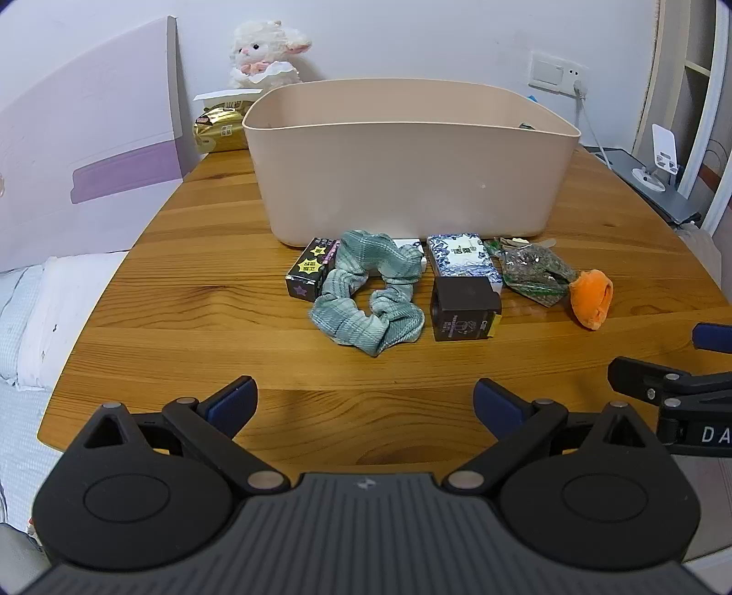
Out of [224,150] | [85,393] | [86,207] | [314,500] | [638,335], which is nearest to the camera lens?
[314,500]

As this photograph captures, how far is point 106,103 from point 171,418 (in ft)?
2.72

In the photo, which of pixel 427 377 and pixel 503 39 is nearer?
pixel 427 377

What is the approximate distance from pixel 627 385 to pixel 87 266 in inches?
41.71

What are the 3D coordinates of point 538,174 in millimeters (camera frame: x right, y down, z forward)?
(143, -104, 248)

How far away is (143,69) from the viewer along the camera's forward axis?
481 mm

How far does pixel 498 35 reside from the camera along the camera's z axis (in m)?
0.54

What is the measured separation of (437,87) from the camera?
361 millimetres

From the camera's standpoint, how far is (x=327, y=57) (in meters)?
0.58

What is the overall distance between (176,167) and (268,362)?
62.3 centimetres

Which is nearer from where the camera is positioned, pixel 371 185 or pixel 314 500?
pixel 314 500

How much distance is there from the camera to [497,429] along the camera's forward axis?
11.3 centimetres

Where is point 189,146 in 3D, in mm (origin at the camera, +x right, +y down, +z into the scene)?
(-406, -347, 646)

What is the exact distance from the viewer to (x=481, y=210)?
272mm

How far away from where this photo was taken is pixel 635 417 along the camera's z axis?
72 millimetres

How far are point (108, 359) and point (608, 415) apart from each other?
312 mm

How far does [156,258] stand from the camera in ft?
1.00
